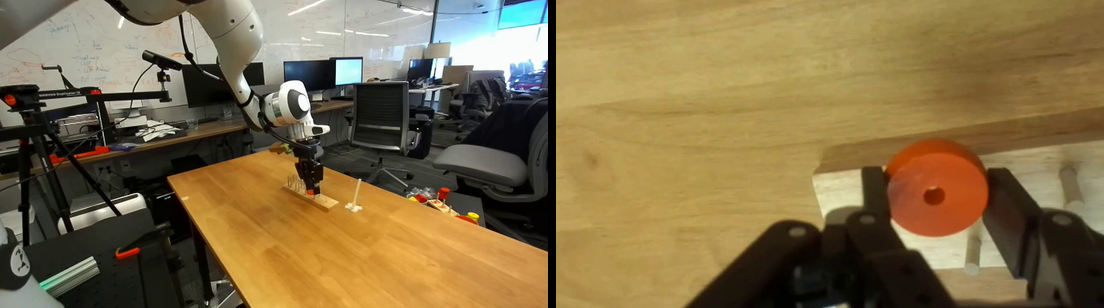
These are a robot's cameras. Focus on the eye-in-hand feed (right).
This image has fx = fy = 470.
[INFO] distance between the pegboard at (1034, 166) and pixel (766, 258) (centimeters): 12.1
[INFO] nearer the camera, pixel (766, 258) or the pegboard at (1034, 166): pixel (766, 258)
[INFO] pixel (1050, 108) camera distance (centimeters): 18.4
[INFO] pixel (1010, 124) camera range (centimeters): 19.1
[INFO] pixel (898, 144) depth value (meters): 0.211
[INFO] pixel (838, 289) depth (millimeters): 121
